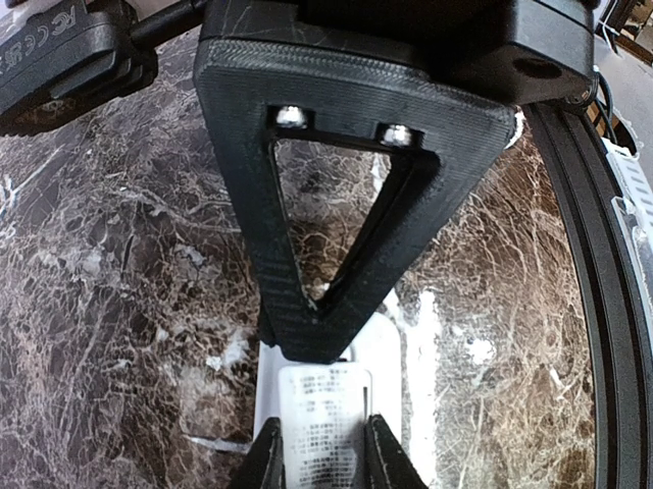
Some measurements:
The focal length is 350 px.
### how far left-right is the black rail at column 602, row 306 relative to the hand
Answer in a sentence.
The TCP must translate sideways to align with the black rail at column 602, row 306, by 152 millimetres right.

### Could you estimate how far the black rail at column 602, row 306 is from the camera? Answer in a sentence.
The range from the camera to the black rail at column 602, row 306 is 145 millimetres.

